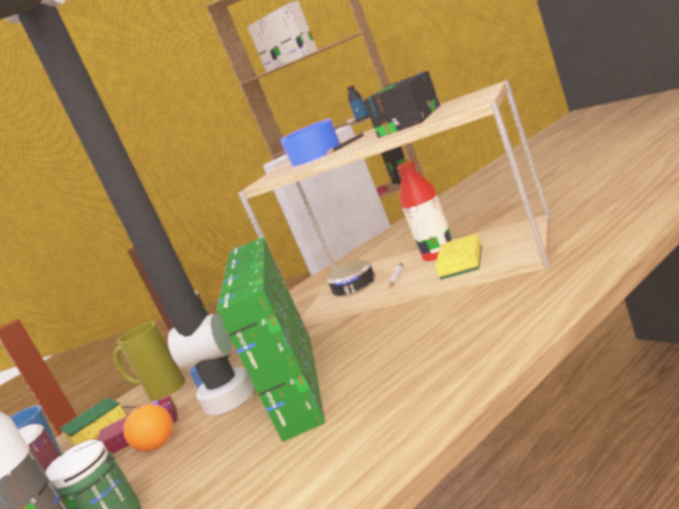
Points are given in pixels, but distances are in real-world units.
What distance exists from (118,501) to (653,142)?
1182 millimetres

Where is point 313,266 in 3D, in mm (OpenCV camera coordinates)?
(-90, 42, 2278)

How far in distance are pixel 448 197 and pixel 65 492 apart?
108.3cm

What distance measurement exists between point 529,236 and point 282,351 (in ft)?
1.66

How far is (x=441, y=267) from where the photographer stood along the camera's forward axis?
3.370 ft

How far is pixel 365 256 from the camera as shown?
1370mm

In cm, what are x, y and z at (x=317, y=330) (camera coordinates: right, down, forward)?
(-3.7, 12.7, 108.7)

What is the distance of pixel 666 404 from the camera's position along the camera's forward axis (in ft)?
5.87

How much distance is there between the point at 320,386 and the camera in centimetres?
88.6

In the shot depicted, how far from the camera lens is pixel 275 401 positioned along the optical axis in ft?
2.54

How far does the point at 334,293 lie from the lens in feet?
3.79

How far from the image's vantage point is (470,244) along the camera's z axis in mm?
1058

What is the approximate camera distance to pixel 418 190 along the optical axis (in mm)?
1101
